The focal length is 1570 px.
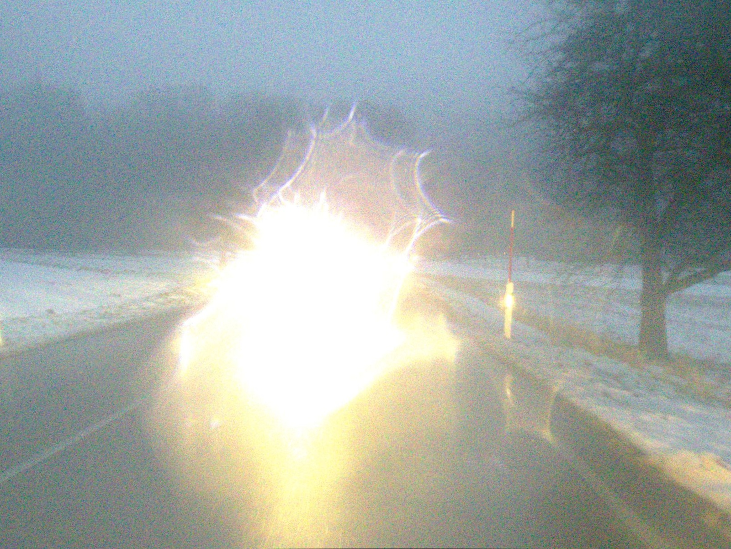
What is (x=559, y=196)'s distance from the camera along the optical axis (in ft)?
109

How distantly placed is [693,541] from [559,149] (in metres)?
24.9

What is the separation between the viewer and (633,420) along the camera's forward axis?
1396 cm

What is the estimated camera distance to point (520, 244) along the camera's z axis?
27.5 metres

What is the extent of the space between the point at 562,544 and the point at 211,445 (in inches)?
199

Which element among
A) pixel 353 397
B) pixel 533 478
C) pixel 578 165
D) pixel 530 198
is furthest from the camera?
pixel 578 165

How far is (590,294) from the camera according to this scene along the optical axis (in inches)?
1307

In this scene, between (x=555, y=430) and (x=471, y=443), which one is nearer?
(x=471, y=443)

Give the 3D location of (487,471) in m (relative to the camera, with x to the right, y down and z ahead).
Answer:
(0.87, 1.38, 11.08)

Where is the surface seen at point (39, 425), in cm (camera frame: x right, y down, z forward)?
(-295, 136, 1423)

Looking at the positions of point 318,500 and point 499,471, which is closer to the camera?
point 318,500

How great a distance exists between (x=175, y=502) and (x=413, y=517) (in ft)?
5.21

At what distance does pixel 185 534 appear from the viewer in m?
8.57

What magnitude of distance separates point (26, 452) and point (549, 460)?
13.2ft

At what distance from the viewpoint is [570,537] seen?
8.47 meters

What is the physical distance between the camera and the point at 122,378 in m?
19.0

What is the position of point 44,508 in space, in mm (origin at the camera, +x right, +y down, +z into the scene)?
(-1959, 1417, 9594)

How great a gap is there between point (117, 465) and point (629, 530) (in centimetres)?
426

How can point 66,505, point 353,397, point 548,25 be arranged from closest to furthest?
1. point 66,505
2. point 353,397
3. point 548,25

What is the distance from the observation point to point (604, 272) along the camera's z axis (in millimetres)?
28839

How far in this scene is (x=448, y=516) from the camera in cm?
923

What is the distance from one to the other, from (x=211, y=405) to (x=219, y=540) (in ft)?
24.9
